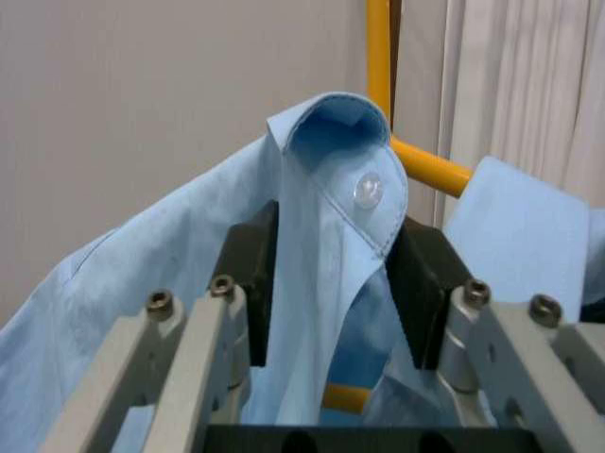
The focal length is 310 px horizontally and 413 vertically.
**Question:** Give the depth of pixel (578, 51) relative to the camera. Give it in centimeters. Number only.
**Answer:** 70.3

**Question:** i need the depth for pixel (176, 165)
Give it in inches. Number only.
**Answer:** 22.1

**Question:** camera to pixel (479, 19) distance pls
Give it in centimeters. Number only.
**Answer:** 84.8

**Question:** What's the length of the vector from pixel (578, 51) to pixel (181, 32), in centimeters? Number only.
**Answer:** 86.7

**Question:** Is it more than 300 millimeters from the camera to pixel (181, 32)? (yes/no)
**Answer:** Yes

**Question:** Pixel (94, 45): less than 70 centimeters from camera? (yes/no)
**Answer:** Yes

